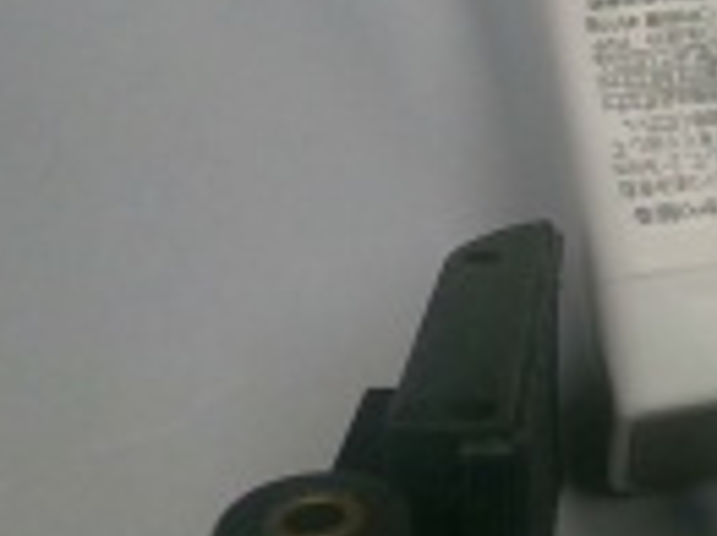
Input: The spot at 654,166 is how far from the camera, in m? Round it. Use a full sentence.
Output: The camera is separated from the spot at 654,166 by 0.09 m.
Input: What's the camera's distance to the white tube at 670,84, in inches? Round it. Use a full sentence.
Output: The camera is separated from the white tube at 670,84 by 4 in.
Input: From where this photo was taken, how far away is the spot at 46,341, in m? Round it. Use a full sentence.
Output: Measured from the camera, the spot at 46,341 is 0.12 m away.
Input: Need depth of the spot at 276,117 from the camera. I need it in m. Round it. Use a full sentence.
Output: The estimated depth of the spot at 276,117 from the camera is 0.13 m.
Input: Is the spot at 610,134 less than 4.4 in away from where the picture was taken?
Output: Yes
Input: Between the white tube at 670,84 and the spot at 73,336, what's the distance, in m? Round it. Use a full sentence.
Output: The direct distance between the white tube at 670,84 and the spot at 73,336 works out to 0.06 m.
